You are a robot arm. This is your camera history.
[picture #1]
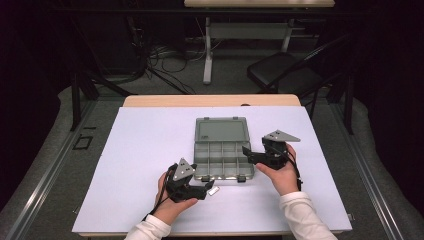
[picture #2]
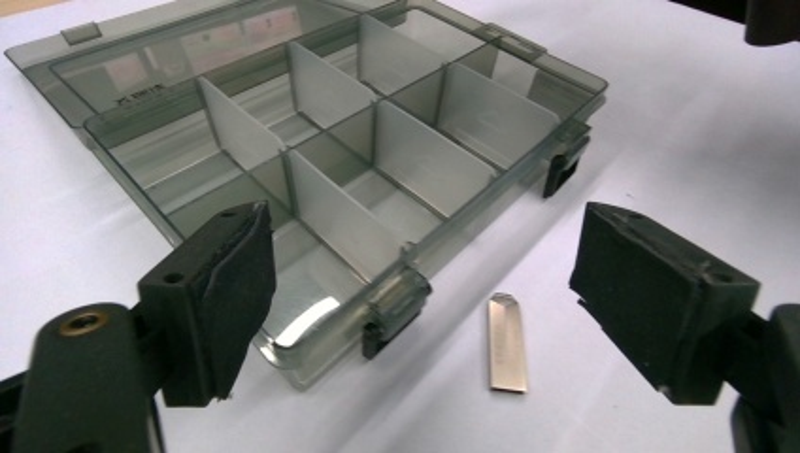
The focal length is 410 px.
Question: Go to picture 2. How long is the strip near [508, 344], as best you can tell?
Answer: 37mm

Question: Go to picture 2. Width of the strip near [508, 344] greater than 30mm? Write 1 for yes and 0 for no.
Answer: 0

